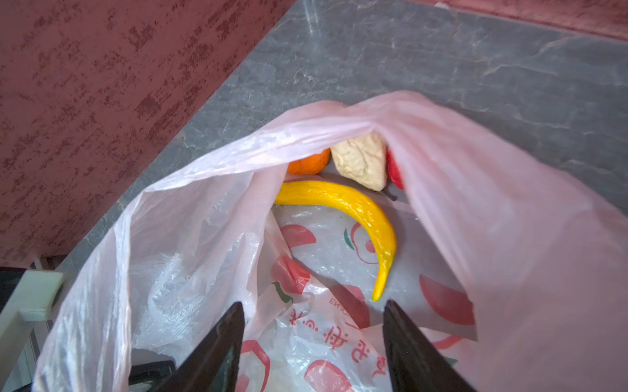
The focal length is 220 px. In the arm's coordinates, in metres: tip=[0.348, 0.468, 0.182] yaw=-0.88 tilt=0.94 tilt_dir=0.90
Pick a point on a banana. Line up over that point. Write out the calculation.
Banana: pixel (332, 195)
Spot straight below the gripper: (349, 307)
Error right in the image ≈ -0.007 m
Error up in the image ≈ 0.111 m
Image right, in the arm's axes = (cos(yaw), sin(yaw)) = (cos(-0.88), sin(-0.88)) = (0.637, -0.771)
Image up, in the arm's axes = (-sin(yaw), cos(yaw)) = (0.771, 0.637)
Move = error right × image right + error up × image up = -0.007 × (0.637, -0.771) + 0.111 × (0.771, 0.637) = (0.081, 0.076) m
Target = tip + move = (0.348, 0.468) + (0.081, 0.076) = (0.429, 0.544) m
Length of the move = √(0.081² + 0.076²) = 0.111 m
Lined up already (within 0.02 m)? 0.111 ≥ 0.02, so no
